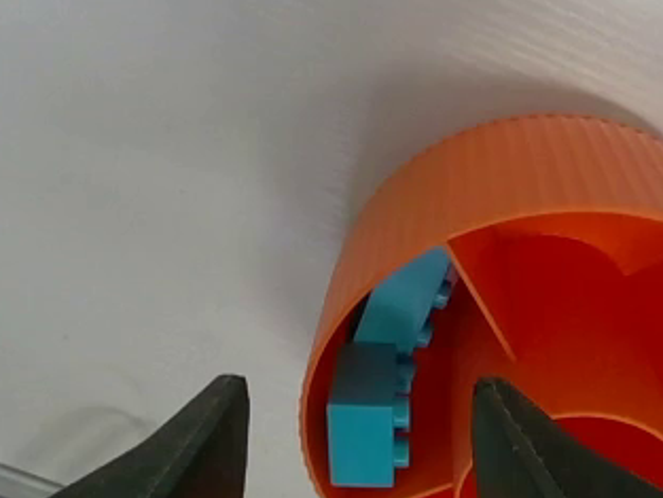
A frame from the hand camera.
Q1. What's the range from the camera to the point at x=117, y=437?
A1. 37 cm

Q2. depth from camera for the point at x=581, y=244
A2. 27 cm

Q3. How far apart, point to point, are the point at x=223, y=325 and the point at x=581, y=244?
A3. 15 cm

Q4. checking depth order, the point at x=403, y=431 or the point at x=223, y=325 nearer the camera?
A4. the point at x=403, y=431

